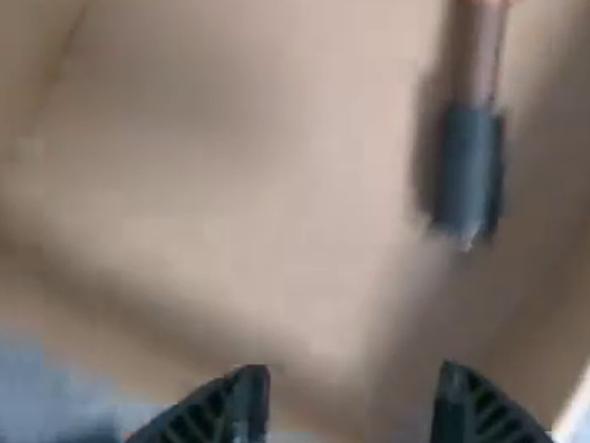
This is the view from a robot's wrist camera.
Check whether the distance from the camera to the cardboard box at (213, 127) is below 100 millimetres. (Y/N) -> N.
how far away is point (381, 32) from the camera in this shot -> 200 millimetres.
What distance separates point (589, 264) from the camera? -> 179 millimetres.
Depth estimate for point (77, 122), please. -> 203 millimetres.
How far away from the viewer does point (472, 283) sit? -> 199 millimetres.
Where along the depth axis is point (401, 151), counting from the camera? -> 199 millimetres.
